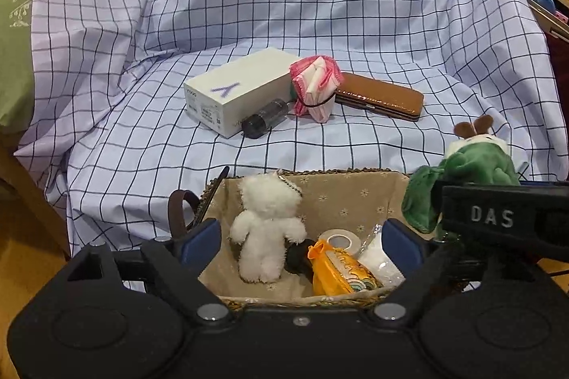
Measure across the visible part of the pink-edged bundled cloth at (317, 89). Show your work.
Physical size ≈ 5.6 cm
Endpoints: (295, 92), (338, 87)
Size in the image = √((338 − 295)² + (92 − 87)²) = 43 px
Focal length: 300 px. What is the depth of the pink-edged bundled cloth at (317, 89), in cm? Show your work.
Distance = focal length × physical size / size in the image = 300 × 5.6 / 43 = 39.1 cm
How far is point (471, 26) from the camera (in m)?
0.474
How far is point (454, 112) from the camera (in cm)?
43.7
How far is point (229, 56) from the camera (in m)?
0.569
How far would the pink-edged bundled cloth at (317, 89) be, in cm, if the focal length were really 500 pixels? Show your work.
Distance = focal length × physical size / size in the image = 500 × 5.6 / 43 = 65.1 cm
